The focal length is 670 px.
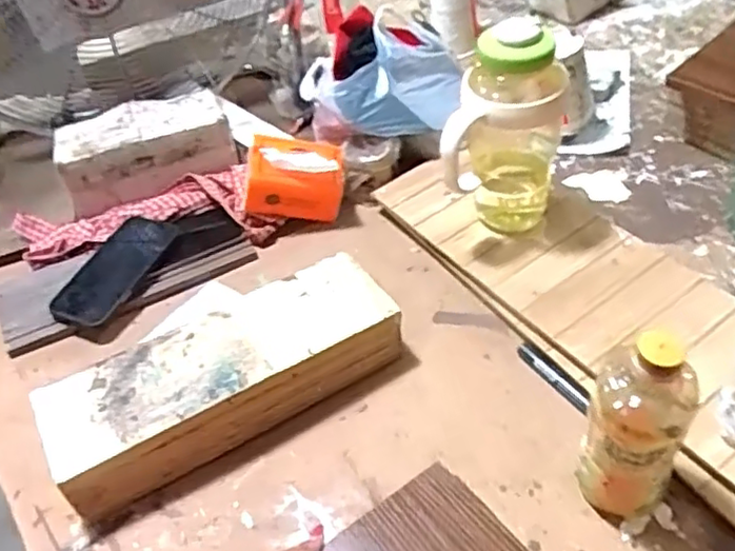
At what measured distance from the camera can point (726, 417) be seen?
587 millimetres

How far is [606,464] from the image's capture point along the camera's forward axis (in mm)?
537

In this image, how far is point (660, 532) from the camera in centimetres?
57.6

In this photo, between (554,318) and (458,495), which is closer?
(458,495)

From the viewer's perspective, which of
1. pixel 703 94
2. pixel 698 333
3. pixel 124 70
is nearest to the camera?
pixel 698 333

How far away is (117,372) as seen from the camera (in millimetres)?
630

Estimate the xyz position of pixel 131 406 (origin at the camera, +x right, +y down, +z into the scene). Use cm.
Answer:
(-21.3, 11.7, 60.5)

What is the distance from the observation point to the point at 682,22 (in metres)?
1.09

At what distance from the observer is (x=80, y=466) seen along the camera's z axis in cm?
56.1

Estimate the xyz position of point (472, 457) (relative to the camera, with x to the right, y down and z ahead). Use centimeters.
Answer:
(9.7, 16.9, 63.4)

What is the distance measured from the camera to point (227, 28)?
113.3 cm

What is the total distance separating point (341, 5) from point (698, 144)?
63.7 cm

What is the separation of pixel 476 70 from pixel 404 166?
0.23 meters

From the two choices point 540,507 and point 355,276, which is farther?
point 355,276

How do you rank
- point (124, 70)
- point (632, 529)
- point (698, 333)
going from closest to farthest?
point (632, 529)
point (698, 333)
point (124, 70)

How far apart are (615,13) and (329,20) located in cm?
50.4

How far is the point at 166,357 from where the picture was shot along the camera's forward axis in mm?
643

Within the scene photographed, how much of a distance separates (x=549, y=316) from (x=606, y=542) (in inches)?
8.84

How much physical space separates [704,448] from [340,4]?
921 mm

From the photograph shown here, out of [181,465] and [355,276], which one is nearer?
[181,465]

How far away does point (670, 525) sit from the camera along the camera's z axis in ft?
1.90

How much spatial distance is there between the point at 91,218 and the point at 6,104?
352 millimetres

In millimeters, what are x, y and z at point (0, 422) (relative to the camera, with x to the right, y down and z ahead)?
(-379, 152, 693)
